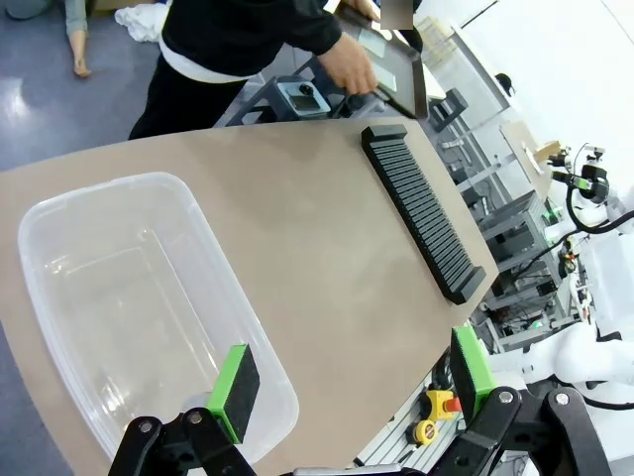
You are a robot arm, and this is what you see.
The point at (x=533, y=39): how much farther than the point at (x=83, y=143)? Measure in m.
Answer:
1.66 metres.
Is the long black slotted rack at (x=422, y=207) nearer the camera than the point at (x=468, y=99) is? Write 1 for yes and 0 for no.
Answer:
1
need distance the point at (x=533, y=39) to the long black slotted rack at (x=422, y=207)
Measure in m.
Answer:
3.65 metres.
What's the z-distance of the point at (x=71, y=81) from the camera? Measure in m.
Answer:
1.35 metres.
